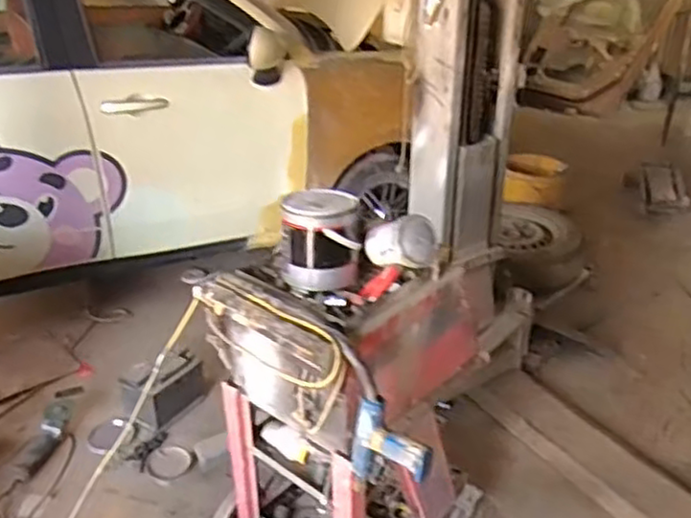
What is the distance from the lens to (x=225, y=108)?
2.70m

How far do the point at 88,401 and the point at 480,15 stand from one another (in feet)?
5.91

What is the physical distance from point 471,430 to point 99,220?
1.58 m

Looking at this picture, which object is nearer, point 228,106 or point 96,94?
point 96,94

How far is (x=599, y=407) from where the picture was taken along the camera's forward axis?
2403mm

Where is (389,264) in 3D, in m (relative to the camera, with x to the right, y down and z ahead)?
(0.086, 0.011, 1.380)

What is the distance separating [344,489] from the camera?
144.5cm

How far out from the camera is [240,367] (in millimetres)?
1559

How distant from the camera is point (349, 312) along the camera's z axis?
130.8 cm

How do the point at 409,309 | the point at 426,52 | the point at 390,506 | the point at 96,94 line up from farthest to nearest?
the point at 96,94
the point at 426,52
the point at 390,506
the point at 409,309

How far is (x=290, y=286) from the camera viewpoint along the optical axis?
138.4cm

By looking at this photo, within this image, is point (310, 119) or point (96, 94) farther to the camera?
point (310, 119)

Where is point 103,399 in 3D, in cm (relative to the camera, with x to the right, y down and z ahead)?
(-83.4, 48.6, 239.9)

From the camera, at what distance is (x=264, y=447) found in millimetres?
1685

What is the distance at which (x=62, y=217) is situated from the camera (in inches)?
102.52

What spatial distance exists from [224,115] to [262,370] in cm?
146.0

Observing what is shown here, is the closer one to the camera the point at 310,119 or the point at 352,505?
the point at 352,505

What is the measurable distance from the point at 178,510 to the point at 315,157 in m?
1.49

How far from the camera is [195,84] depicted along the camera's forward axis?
2.62 metres

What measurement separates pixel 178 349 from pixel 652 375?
1667 millimetres

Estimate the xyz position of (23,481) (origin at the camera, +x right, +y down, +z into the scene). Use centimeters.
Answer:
(-97.1, 67.0, 209.3)

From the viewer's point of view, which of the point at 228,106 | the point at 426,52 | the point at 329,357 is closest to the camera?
the point at 329,357

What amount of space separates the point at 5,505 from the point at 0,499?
0.03 meters
